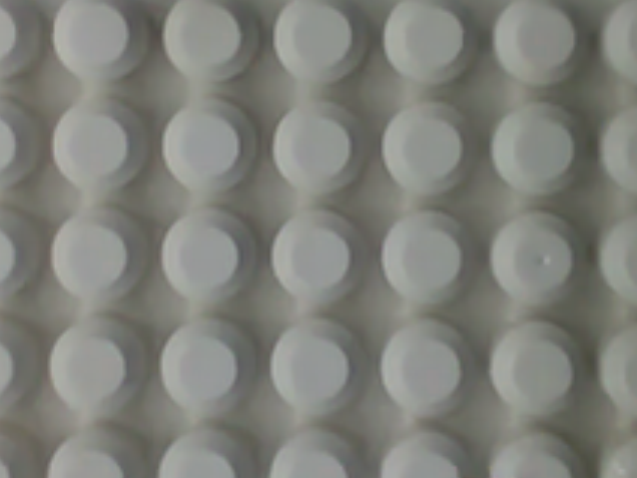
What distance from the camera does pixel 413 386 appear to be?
395mm

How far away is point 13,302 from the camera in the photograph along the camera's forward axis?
396 millimetres

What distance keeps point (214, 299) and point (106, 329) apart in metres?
0.032

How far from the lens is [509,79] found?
1.276 feet

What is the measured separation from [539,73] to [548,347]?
0.078 meters

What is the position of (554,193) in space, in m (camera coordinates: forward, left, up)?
(0.393, -0.068, 0.013)

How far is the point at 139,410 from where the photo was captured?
1.317 ft

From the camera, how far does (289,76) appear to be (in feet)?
1.273

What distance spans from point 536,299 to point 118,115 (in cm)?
13.1

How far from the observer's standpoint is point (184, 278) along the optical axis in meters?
0.392

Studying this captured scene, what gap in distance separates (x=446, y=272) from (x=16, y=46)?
0.138 metres

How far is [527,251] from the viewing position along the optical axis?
1.284 ft

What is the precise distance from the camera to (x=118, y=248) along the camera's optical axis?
388 millimetres

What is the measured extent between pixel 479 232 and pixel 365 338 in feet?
0.149

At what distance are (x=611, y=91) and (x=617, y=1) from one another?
0.085 feet

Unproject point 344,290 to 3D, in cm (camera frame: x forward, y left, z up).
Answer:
(39.6, -0.7, -1.5)

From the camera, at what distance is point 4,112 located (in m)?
0.383

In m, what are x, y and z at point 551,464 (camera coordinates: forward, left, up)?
(0.394, -0.066, -0.064)
